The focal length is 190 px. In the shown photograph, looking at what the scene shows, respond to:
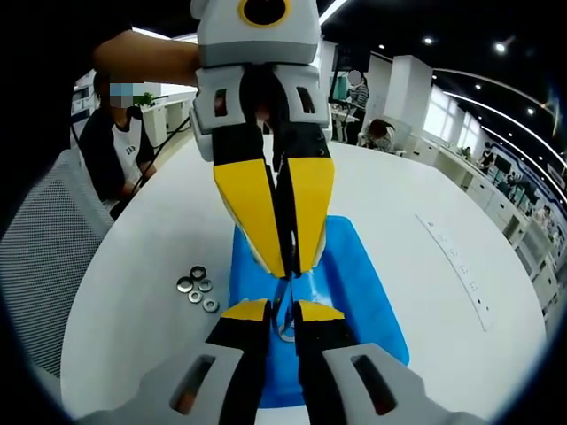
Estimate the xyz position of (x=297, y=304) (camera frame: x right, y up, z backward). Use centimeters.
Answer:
(0.7, -5.3, -10.5)

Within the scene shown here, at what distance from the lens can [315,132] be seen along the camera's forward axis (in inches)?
3.34

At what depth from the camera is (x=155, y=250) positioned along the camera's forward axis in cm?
19.2

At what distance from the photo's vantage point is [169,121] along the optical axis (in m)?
3.124

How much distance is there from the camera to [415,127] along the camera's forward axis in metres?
3.086

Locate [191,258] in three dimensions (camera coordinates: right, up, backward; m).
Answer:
(-0.109, -0.049, -0.195)

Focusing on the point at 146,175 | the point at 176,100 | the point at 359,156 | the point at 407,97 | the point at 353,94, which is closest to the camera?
the point at 359,156

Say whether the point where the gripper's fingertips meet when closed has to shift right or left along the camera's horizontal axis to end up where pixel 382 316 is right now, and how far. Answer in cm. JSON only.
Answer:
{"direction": "right", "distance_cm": 7.4}

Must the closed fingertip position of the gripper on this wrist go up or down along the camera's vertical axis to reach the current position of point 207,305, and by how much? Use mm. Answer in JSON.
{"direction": "down", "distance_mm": 24}

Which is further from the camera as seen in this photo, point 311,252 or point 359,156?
point 359,156

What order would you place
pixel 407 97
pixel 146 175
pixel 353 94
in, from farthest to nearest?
pixel 407 97 → pixel 353 94 → pixel 146 175

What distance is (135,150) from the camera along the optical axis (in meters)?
0.577

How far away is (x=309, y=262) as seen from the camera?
7.1 cm

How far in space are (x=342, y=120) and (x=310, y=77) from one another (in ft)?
7.183

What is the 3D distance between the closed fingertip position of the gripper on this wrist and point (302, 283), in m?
0.065

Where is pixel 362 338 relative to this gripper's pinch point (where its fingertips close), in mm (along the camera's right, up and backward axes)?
(67, -50, -9)

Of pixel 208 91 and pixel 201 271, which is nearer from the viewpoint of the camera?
pixel 208 91

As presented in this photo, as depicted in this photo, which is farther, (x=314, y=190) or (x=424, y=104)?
(x=424, y=104)

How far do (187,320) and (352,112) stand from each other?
7.925ft

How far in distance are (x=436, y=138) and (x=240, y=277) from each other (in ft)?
17.948

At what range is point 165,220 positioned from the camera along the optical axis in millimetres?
237

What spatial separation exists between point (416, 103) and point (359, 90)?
2422 mm

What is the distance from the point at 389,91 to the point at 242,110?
14.851 ft

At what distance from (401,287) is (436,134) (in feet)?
17.914

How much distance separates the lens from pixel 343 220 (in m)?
0.200

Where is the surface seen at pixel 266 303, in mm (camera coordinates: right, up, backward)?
(-11, -51, -102)

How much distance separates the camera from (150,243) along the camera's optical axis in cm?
19.9
